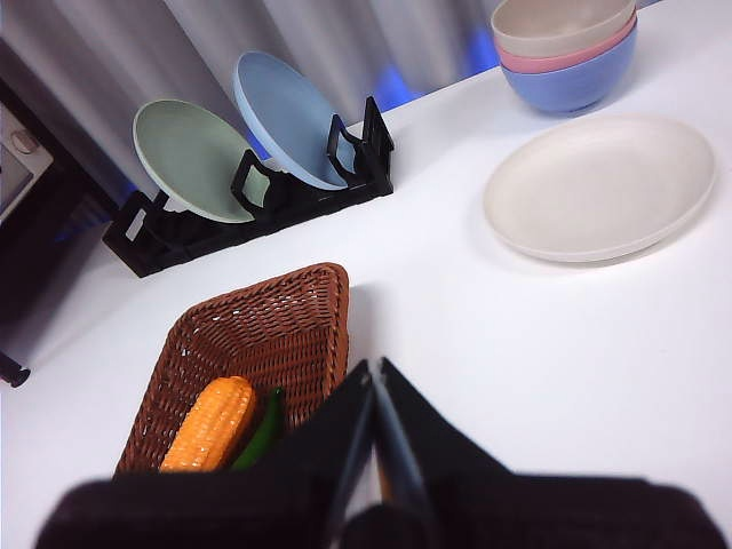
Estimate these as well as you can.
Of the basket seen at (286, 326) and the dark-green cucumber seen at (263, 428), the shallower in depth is the dark-green cucumber.
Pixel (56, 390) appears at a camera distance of 63.7 centimeters.
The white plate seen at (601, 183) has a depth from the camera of 49.9 centimeters.
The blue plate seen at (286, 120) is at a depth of 64.3 centimeters.
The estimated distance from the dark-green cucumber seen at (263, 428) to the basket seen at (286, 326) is 12.2 centimeters.
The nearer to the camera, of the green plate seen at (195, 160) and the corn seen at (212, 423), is the corn.
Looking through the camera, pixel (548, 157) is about 54.8 centimeters away.
